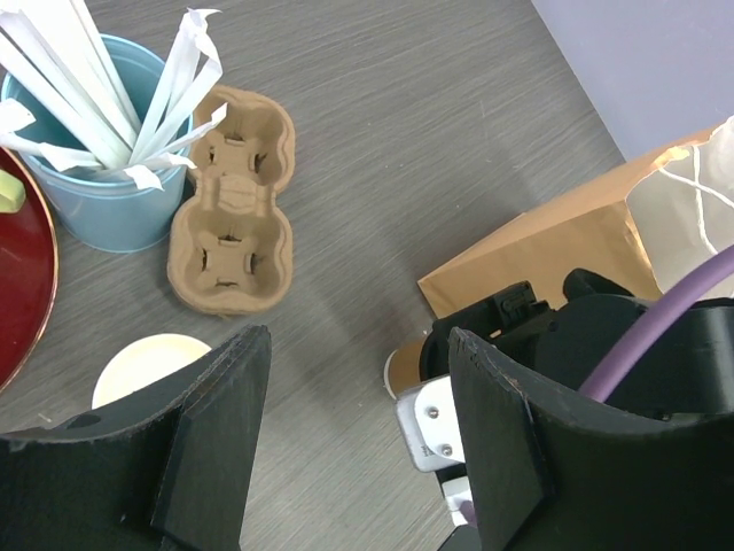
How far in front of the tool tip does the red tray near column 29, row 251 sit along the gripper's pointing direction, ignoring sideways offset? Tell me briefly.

Estimated 172mm.

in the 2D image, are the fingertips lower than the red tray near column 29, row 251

Yes.

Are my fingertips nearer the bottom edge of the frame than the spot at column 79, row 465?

No.

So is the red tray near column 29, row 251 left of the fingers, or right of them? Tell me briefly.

That's left.

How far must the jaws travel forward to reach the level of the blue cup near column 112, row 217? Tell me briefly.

162mm.

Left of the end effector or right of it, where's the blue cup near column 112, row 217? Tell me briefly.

Left!

